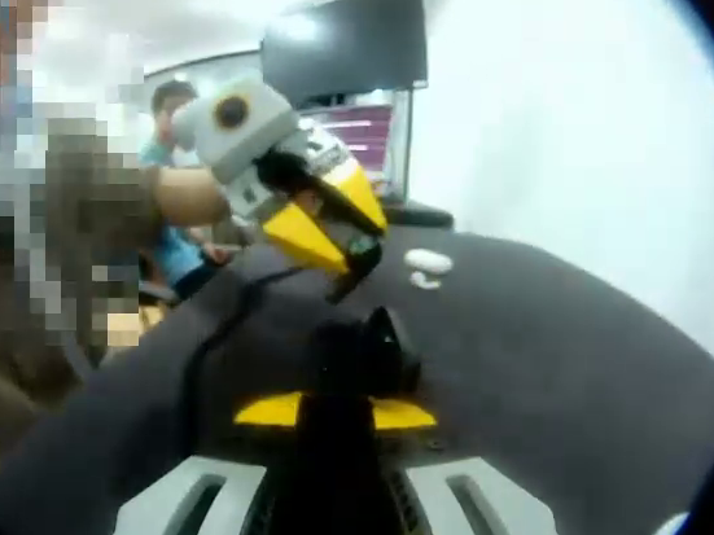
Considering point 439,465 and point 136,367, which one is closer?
point 439,465

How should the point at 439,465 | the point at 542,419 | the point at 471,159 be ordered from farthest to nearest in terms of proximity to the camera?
the point at 471,159, the point at 542,419, the point at 439,465

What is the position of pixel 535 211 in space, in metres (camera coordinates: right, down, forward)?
(0.553, -0.171, 0.701)

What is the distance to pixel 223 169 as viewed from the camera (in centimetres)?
17.2

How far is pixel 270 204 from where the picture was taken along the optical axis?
0.148 metres

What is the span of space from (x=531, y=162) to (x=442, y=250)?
0.547 metres

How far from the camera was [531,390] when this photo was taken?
0.129 metres

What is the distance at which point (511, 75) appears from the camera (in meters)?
0.692

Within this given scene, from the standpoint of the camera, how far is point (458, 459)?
0.061 meters

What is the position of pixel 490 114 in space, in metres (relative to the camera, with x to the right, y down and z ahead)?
(0.558, -0.623, 0.898)

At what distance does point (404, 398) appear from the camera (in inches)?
5.01

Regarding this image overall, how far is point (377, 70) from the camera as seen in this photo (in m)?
0.609

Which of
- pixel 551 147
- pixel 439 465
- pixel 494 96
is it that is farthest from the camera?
pixel 494 96

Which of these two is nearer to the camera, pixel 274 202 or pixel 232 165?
pixel 274 202

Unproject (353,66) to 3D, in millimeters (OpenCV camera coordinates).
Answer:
(0, -588, 643)

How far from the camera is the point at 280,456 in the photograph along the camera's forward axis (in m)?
0.063

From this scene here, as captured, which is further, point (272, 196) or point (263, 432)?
point (272, 196)

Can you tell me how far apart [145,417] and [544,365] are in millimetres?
243

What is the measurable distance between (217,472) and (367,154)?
798 mm

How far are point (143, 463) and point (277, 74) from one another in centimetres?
111.1

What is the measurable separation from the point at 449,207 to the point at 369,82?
928 mm

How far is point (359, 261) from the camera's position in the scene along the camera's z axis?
0.108m

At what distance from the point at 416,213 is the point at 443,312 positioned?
1233 mm
